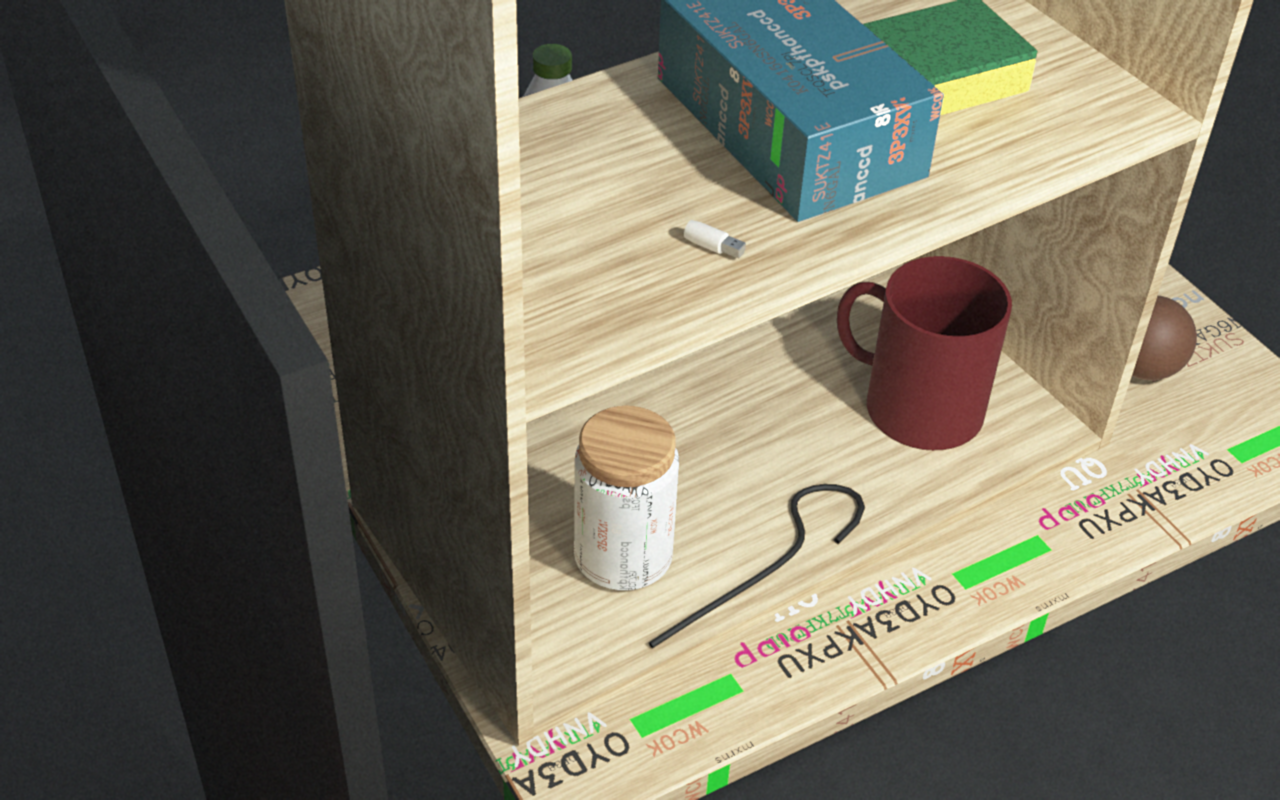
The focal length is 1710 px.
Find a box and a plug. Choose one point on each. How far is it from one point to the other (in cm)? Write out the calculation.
Box: pixel (801, 97), depth ≈ 98.1 cm
Plug: pixel (714, 239), depth ≈ 96.8 cm
Difference in the image plane ≈ 9.7 cm
Depth difference = 98.1 - 96.8 = 1.3 cm
Straight-line distance = √(difference in the image plane² + depth difference²) = √(9.7² + 1.3²) = 9.8 cm
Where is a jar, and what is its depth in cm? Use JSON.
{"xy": [625, 497], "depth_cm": 109.4}
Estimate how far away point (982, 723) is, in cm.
196.0
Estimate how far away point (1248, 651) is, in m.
2.044
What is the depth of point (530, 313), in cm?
93.5
